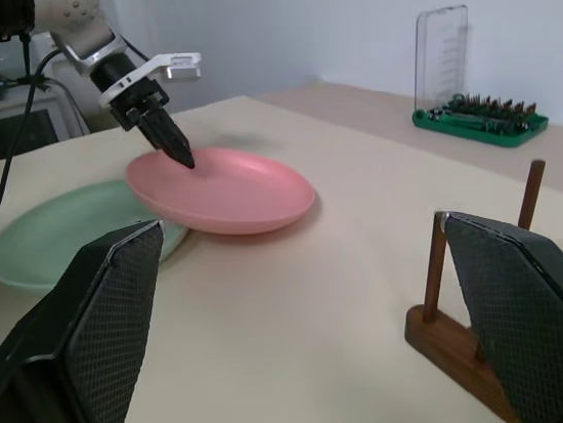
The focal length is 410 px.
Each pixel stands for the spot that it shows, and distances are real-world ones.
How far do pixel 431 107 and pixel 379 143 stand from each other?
0.140 metres

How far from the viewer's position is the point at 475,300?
8.9cm

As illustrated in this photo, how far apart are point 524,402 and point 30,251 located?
1.363ft

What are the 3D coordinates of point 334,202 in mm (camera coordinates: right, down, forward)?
(55, -10, 427)

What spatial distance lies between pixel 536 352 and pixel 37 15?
1.421 ft

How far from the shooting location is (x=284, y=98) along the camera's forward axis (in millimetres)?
813

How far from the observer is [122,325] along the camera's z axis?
0.238ft

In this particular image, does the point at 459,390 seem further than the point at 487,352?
Yes

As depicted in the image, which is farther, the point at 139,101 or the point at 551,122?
the point at 551,122

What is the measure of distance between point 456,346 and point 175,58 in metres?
0.376

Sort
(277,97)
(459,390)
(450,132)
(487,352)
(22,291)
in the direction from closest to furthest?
(487,352) → (459,390) → (22,291) → (450,132) → (277,97)

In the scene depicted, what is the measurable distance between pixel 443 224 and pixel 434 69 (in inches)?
23.64

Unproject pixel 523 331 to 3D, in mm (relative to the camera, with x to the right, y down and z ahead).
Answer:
(43, 21, 73)

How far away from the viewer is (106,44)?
41.1 centimetres

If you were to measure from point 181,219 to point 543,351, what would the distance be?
298 mm

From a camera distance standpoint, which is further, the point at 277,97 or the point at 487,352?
the point at 277,97

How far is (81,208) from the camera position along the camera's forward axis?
43.8 centimetres

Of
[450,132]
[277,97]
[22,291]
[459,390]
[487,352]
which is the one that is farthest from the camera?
[277,97]

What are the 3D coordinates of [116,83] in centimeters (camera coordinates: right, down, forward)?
(-17.1, -13.3, 40.8)

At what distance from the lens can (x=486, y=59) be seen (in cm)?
62.0

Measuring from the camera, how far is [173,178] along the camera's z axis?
1.452 ft

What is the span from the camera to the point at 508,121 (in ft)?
1.754

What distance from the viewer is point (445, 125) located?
573 mm
